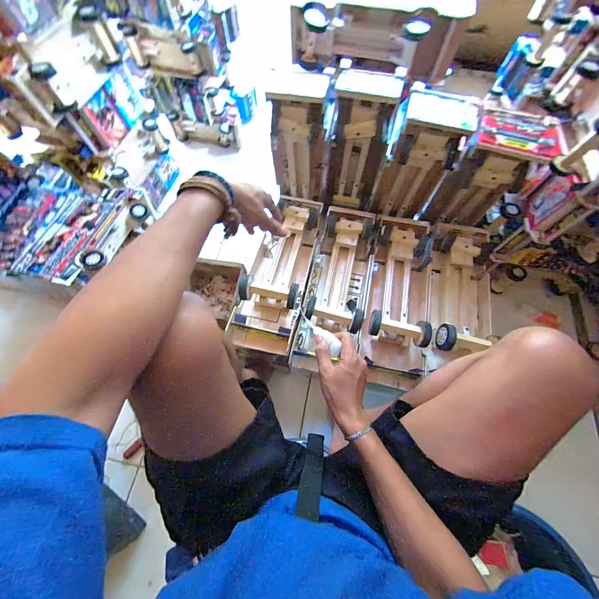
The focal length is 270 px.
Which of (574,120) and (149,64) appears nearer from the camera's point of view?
(574,120)

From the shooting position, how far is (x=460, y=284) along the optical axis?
731 mm

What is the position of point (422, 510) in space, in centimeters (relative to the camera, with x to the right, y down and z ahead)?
(15.7, 27.1, 34.9)

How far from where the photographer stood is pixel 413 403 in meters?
0.472

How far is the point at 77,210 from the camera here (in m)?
0.693

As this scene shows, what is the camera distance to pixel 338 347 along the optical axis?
17.76 inches

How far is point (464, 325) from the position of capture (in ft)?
2.316

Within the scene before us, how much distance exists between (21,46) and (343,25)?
0.742 metres

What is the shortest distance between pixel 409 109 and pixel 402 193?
238 mm

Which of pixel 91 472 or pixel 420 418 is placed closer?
pixel 91 472

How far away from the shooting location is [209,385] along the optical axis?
34.5 centimetres

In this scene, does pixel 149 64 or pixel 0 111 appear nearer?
pixel 0 111

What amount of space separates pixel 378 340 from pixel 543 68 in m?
0.833

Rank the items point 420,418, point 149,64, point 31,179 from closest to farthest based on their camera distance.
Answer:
point 420,418 < point 31,179 < point 149,64

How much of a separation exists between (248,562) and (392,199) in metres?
0.847

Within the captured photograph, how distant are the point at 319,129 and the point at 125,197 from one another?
549 mm

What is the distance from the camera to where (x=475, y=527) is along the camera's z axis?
0.342 meters

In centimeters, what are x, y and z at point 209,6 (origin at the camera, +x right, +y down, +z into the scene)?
(-29.0, -94.2, 87.7)

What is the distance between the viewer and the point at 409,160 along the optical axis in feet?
2.151

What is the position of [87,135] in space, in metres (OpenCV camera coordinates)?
(-0.564, -0.434, 0.722)

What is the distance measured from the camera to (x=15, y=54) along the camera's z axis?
54.1cm

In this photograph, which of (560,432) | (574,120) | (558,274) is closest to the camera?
(560,432)

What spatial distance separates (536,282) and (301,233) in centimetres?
72.2
